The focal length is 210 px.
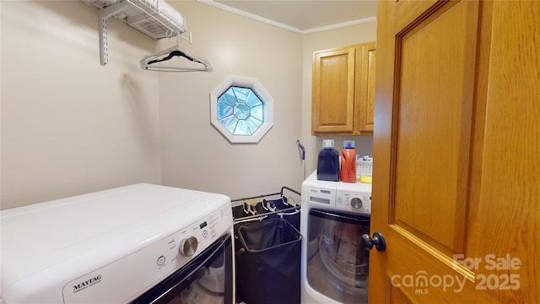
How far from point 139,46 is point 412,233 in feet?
5.72

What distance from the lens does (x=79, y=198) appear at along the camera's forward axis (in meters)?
0.88

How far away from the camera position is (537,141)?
32 centimetres

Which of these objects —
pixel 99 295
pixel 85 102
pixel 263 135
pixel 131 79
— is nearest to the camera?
pixel 99 295

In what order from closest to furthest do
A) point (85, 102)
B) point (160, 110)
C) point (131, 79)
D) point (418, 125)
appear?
point (418, 125), point (85, 102), point (131, 79), point (160, 110)

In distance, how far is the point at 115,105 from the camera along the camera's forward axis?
118cm

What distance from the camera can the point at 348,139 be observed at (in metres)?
2.05

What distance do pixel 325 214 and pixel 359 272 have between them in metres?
0.41

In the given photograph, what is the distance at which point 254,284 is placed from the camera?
1.34 m

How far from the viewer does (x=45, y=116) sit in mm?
893

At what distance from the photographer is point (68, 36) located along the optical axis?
3.16 ft

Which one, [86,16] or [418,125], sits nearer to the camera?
[418,125]

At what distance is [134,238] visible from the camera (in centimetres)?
51

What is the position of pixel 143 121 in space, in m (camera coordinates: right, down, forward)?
(-0.87, -0.21, 1.40)

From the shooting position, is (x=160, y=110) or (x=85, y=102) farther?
(x=160, y=110)

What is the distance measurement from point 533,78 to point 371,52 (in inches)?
58.1

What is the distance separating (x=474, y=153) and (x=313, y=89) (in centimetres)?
149

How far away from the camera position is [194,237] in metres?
0.64

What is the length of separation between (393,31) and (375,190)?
1.84ft

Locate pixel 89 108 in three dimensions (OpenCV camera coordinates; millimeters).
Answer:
(-926, -223, 1054)

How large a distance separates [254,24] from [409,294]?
215 cm

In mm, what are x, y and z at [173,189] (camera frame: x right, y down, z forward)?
(-483, 188, 1025)

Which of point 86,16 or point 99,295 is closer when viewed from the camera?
point 99,295
